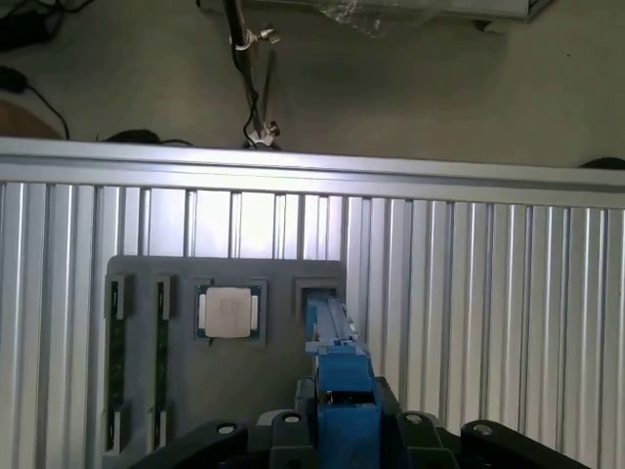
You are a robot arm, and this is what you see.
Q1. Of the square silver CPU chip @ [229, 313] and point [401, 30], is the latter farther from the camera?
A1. Yes.

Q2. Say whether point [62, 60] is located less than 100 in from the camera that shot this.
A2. Yes.

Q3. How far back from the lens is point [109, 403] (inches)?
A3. 12.1 in.

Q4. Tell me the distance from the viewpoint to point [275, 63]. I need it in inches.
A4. 46.5 in.

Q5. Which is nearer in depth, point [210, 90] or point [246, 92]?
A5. Point [246, 92].

